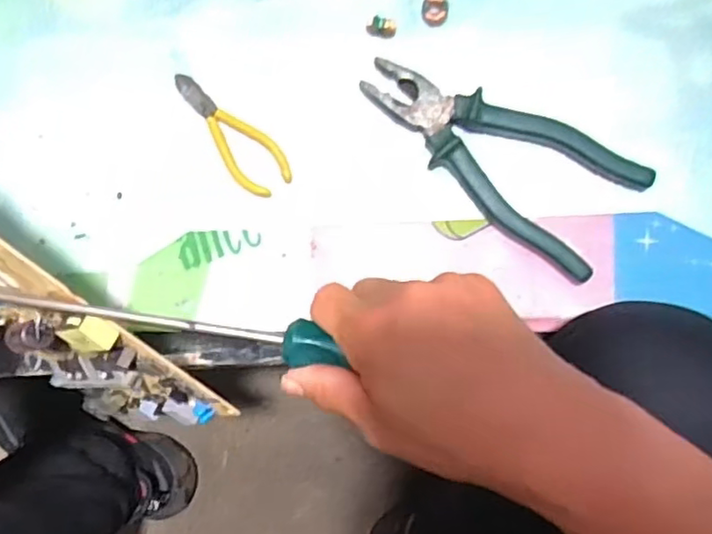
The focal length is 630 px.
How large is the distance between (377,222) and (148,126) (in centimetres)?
17.6

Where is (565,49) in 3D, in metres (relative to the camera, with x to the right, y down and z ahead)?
(0.138, -0.143, 0.416)

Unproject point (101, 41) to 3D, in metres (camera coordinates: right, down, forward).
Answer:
(-0.181, -0.160, 0.450)

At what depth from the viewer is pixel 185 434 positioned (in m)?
0.719

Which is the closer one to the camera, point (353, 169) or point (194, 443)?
point (353, 169)

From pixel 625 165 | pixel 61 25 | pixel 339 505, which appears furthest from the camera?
pixel 339 505

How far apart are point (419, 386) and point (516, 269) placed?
7.98 inches

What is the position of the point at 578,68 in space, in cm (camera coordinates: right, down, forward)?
(14.6, -13.0, 41.5)

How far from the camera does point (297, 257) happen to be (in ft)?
1.439

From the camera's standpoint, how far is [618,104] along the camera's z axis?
1.379 feet

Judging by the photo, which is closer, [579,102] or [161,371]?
[161,371]

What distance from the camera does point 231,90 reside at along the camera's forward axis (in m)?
0.450

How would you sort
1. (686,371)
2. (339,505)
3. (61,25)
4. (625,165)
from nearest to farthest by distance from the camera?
(686,371), (625,165), (61,25), (339,505)

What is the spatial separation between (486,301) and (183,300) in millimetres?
250

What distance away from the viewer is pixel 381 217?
1.433ft

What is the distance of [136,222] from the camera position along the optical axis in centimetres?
44.4

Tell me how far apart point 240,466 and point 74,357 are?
1.209ft

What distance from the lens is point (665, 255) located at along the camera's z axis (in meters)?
0.421

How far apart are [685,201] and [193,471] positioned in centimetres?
55.1

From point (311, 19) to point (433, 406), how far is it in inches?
12.16

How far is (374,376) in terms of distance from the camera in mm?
258

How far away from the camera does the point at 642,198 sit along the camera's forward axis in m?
0.418

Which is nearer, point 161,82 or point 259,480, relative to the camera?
point 161,82
